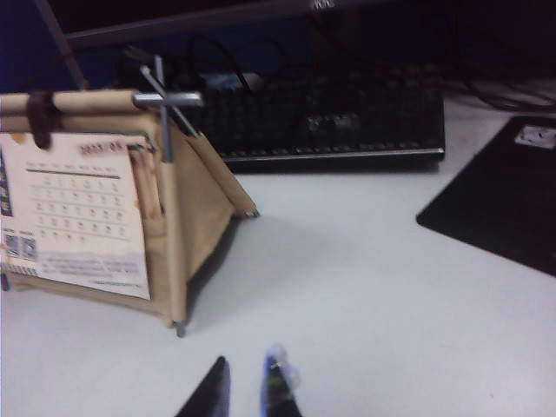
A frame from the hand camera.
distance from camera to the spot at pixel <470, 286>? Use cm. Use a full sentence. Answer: Judging by eye, the spot at pixel <470, 286> is 26.8 centimeters from the camera.
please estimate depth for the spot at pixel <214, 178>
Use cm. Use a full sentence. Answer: The distance between the lens and the spot at pixel <214, 178> is 31.2 centimeters.
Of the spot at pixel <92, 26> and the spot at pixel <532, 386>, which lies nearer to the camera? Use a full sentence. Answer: Out of the spot at pixel <92, 26> and the spot at pixel <532, 386>, closest to the camera is the spot at pixel <532, 386>.
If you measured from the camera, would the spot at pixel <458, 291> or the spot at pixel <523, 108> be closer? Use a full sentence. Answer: Weighing the spot at pixel <458, 291> against the spot at pixel <523, 108> for camera distance, the nearer is the spot at pixel <458, 291>.
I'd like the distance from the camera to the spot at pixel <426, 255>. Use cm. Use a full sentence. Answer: The range from the camera to the spot at pixel <426, 255> is 29.6 centimeters.
